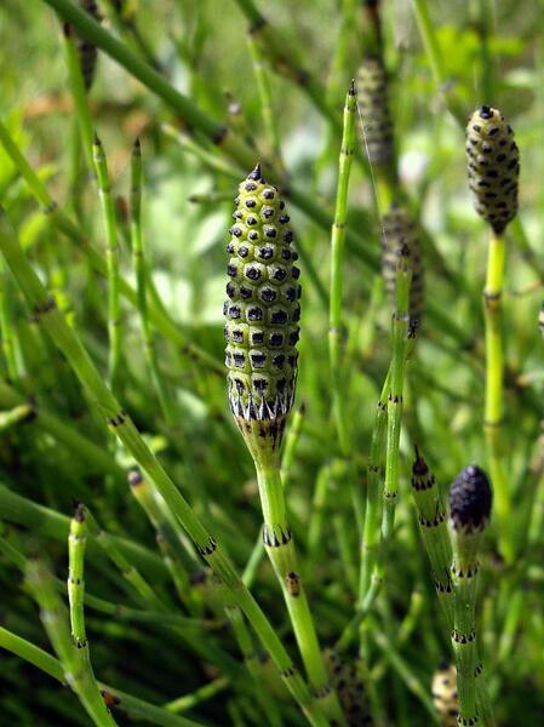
### What distance is there between the thin stem at 339,267 and the cone with black spots at 261,315? In cm, please.
2.5 centimetres

### How far is the thin stem at 339,267 from where the picture was taken?
(A) 7.1 centimetres
(B) 15.5 centimetres
(B)

### Distance from the point at 257,28 to the hollow stem at 496,390?
(A) 6.5 centimetres
(B) 1.0 centimetres
(C) 1.9 centimetres
(D) 3.5 centimetres
(A)

### Could you estimate how far the hollow stem at 496,390 is from the camera?
(A) 10.9 centimetres
(B) 18.2 centimetres
(C) 30.4 centimetres
(B)

